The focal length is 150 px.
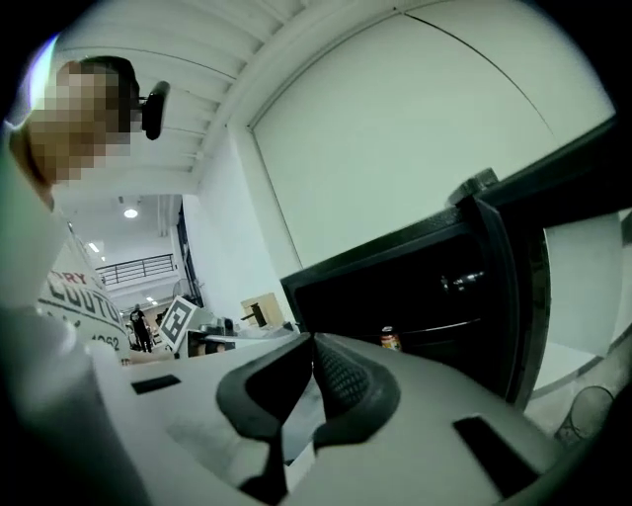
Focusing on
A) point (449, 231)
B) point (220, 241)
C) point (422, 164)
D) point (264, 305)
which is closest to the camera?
point (449, 231)

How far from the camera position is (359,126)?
0.61 m

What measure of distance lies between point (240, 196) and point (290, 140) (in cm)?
53.3

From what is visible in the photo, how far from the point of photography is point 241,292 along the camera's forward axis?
1158 mm

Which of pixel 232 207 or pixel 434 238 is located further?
pixel 232 207

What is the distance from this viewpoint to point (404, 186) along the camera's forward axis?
0.57 metres

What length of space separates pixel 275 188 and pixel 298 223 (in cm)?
36.0

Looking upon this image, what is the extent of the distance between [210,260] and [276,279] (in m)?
1.16

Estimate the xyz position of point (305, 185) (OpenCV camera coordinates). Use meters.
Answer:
(-0.079, -0.435, 0.874)

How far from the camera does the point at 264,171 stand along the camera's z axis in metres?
1.07

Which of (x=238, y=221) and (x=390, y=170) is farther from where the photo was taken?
(x=238, y=221)

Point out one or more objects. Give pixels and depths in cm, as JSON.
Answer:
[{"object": "small reddish can", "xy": [390, 340], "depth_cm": 38.2}]

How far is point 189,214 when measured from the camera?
6.367ft

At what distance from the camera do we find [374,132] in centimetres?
58.5

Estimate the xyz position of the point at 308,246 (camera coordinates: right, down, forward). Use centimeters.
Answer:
(-6.2, -5.6, 94.3)

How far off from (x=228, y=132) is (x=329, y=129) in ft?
3.16

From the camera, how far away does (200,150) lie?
1.23 metres

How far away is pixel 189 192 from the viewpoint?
152.7 cm
